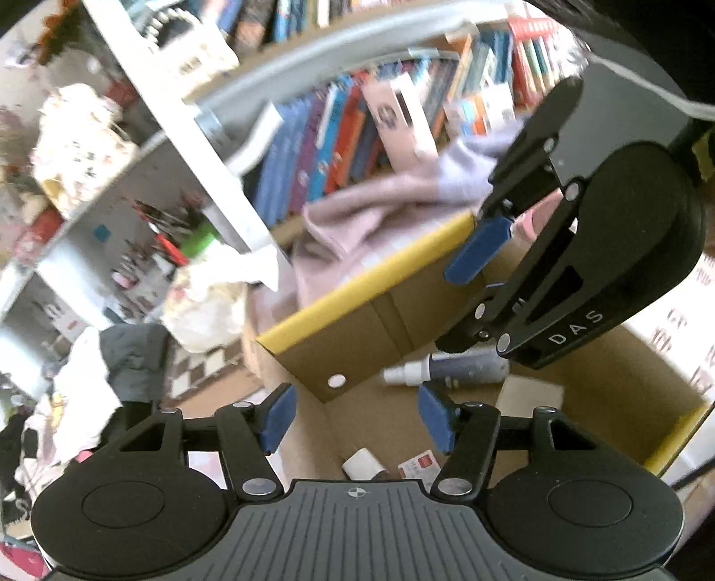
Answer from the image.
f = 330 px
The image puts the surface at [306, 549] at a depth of 44 mm.
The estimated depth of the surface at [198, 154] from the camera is 391 mm.
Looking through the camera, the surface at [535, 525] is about 44 mm away.
